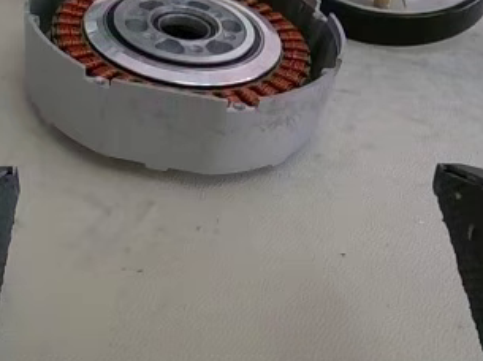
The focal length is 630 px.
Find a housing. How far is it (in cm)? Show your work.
Position in the image: (181, 70)
Edge pixels: (25, 22), (328, 98)
Apparent span = sqrt((328 - 25)**2 + (98 - 22)**2) = 312 px
Physical span ~ 8.6 cm
Depth = focal length * physical span / apparent span = 630 * 8.6 / 312 = 17.4 cm
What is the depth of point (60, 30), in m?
0.183
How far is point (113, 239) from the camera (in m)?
0.152
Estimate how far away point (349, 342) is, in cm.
13.6
